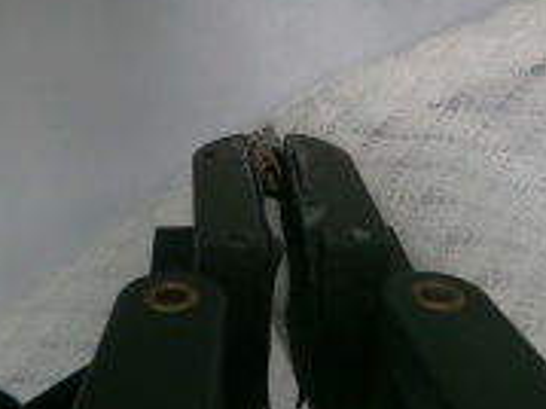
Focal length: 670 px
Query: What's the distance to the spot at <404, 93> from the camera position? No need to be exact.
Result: 118 mm
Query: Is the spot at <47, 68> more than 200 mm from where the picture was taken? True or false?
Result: false
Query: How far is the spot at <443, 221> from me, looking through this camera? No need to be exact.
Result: 108 mm
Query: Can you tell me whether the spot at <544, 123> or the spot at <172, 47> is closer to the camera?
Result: the spot at <544, 123>
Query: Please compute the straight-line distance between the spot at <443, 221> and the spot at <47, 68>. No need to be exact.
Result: 86 mm
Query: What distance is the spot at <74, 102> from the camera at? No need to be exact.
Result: 132 mm
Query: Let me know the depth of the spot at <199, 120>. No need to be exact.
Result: 125 mm
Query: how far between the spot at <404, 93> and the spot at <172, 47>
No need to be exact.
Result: 47 mm
